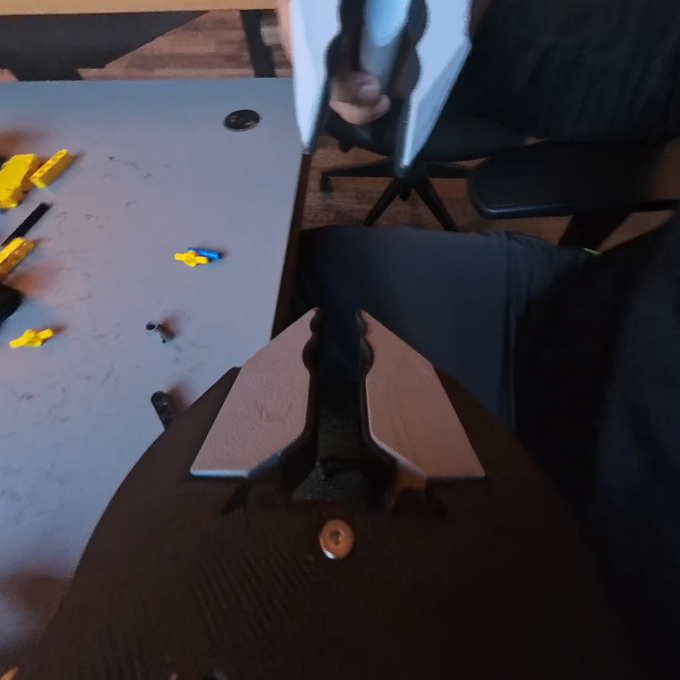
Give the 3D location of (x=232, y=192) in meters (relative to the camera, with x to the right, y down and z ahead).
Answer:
(-0.087, -0.119, 0.230)

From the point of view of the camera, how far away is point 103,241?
213mm

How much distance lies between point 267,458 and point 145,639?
0.106 ft

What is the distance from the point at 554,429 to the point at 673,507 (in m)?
0.063

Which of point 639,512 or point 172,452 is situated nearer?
point 172,452

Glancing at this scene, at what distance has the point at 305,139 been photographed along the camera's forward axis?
128 mm

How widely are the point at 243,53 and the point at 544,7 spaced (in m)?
2.152

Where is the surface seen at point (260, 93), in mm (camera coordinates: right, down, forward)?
(-81, -251, 291)

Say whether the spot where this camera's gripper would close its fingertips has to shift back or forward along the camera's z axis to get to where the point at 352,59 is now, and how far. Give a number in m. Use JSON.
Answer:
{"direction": "forward", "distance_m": 0.024}

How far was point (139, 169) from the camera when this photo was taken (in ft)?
0.809

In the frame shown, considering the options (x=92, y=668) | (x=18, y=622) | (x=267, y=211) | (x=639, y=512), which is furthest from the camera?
(x=267, y=211)

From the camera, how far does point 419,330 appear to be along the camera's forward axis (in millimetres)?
278

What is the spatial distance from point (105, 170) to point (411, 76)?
26.5cm

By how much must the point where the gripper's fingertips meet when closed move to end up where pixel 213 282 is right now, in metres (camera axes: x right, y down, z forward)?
(-0.086, -0.024, 0.042)

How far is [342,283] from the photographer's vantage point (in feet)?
1.025

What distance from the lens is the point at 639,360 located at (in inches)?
5.95

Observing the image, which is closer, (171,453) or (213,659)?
(213,659)

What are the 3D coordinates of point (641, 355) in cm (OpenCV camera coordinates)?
(16.0, 0.8, 15.1)

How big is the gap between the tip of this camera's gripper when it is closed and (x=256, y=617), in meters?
0.124

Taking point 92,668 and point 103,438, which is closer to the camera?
point 92,668

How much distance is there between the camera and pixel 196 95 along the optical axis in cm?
29.3

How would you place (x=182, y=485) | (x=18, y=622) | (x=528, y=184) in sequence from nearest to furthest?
(x=182, y=485), (x=18, y=622), (x=528, y=184)

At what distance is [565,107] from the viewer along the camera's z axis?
0.823ft

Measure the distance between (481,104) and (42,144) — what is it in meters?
0.406

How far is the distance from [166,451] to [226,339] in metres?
0.114

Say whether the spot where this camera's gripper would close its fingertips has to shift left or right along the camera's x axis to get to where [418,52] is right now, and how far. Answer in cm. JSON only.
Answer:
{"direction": "right", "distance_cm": 3.5}

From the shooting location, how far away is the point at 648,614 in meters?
0.152
